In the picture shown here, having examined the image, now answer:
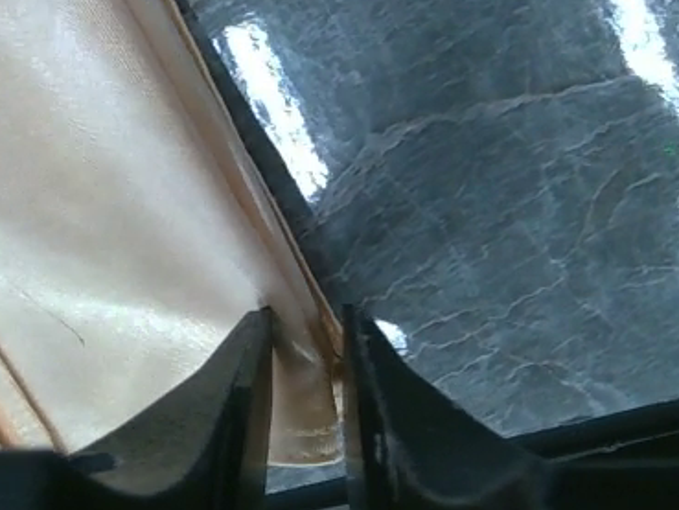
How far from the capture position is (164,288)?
16.1 centimetres

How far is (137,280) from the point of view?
0.16 metres

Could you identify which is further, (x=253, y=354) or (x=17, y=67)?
(x=17, y=67)

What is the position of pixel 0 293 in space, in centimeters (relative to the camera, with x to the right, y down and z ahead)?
(-8.1, 0.9, 17.0)

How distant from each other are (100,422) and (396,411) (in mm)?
114

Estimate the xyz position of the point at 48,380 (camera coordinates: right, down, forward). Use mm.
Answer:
(-73, 31, 178)

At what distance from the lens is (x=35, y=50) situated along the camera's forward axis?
14.5 centimetres

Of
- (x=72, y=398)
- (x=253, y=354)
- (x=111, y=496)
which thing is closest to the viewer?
(x=111, y=496)

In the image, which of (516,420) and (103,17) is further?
(516,420)

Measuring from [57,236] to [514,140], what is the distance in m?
0.10

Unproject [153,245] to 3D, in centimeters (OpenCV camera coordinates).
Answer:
(-4.1, -0.2, 15.6)

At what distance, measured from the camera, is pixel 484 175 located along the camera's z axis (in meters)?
0.14

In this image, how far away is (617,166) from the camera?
0.14 m

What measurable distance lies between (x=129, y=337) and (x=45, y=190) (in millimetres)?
39

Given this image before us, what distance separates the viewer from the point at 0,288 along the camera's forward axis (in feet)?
0.56

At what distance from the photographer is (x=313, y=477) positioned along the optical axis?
7.10 inches

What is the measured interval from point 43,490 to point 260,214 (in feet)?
0.39

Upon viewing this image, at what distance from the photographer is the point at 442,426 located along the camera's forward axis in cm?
8.8

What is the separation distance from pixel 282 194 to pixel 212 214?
15mm

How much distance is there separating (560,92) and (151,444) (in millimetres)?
97

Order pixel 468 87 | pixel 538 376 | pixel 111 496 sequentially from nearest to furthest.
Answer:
1. pixel 111 496
2. pixel 468 87
3. pixel 538 376

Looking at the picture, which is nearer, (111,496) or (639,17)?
(111,496)

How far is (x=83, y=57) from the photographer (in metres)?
0.14
